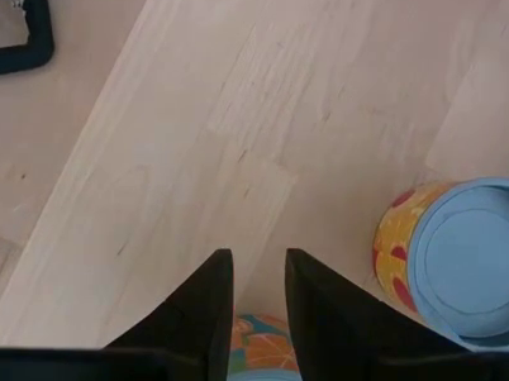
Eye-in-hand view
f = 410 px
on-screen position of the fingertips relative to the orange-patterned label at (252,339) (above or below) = Above.
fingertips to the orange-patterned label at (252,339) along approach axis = 2.7 cm.
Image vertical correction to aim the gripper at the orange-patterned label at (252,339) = Down.
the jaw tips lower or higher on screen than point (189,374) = Higher.
